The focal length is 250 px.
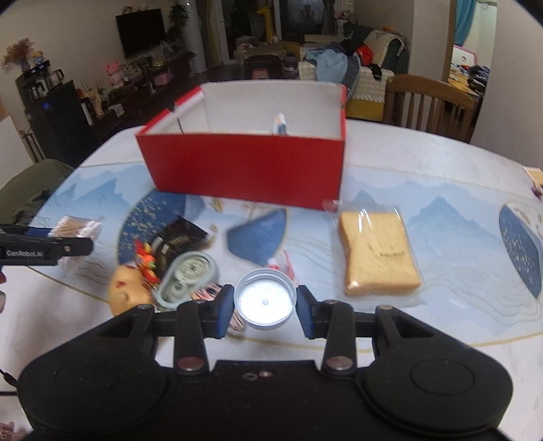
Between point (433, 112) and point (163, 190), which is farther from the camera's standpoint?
point (433, 112)

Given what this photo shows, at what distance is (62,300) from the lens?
25.7 cm

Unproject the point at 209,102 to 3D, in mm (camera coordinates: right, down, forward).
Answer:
(-114, -258, 450)

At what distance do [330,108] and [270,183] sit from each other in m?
0.213

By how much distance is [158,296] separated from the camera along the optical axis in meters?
0.225

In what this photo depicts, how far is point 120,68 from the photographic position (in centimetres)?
233.6

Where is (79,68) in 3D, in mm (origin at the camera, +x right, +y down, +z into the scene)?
(-2036, -1781, 1723)

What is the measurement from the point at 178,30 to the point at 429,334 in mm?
4790

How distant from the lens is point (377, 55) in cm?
141.4

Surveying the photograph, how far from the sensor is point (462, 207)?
1.011 ft

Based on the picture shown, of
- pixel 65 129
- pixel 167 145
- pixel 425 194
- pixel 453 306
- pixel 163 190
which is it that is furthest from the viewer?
pixel 65 129

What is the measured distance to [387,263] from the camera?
23.6cm

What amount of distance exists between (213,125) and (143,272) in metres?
0.354

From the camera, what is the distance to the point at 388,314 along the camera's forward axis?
0.083 m

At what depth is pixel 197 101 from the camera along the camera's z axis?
1.397 ft

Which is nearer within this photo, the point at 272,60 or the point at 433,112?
the point at 433,112

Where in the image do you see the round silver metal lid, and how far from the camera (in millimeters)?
(264, 302), 143 millimeters

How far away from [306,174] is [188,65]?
14.602ft
